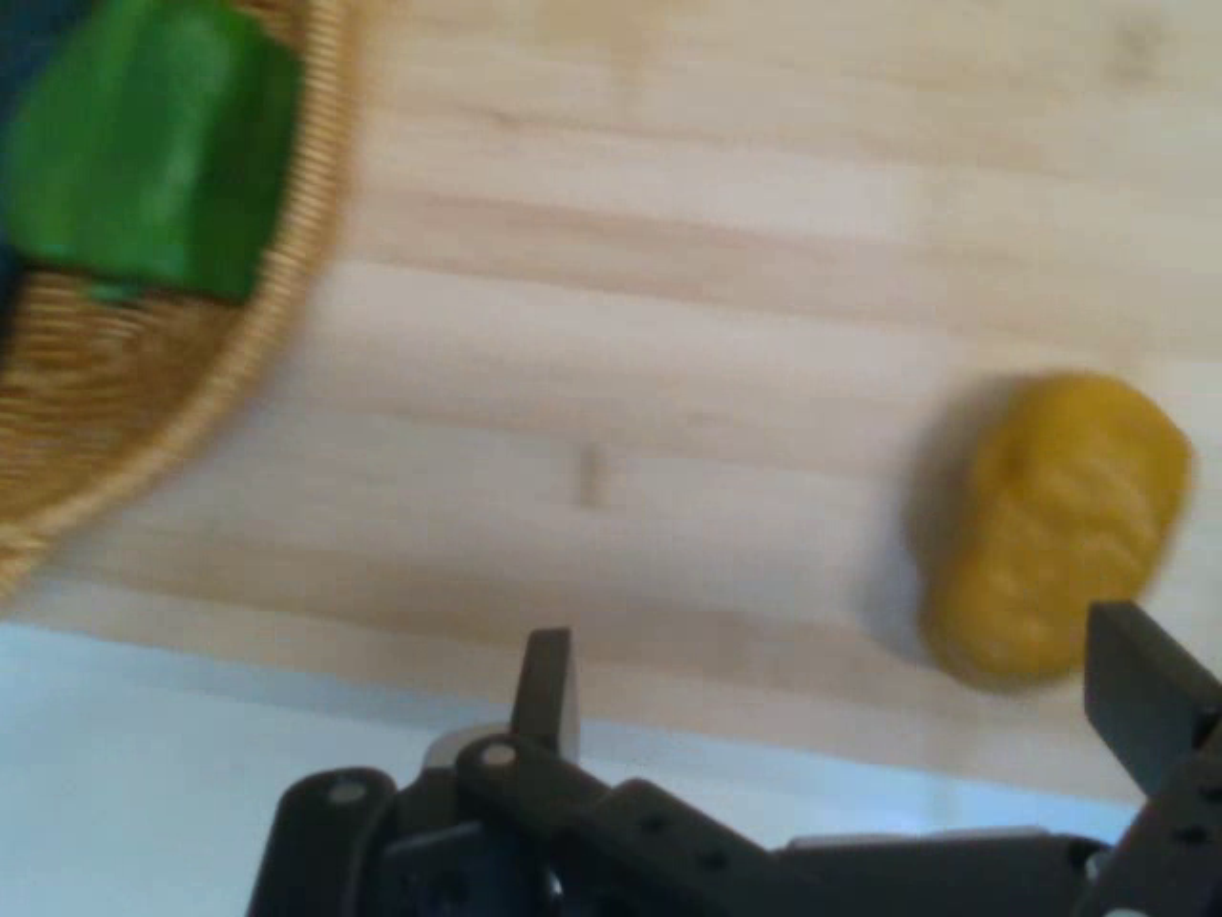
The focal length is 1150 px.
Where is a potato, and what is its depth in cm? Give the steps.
Pixel: (1054, 528)
Edges: (985, 689), (1119, 380)
Size in pixels = √((1119 − 985)² + (689 − 380)²) = 337 px
Physical size ≈ 9.0 cm
Depth = focal length × physical size ÷ size in pixels = 1150 × 9.0 ÷ 337 = 30.7 cm
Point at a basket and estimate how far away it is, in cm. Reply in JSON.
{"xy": [174, 419], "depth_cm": 34.3}
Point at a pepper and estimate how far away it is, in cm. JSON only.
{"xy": [155, 155], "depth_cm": 30.5}
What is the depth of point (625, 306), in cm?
35.4
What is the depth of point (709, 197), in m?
0.345
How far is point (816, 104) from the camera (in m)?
0.337
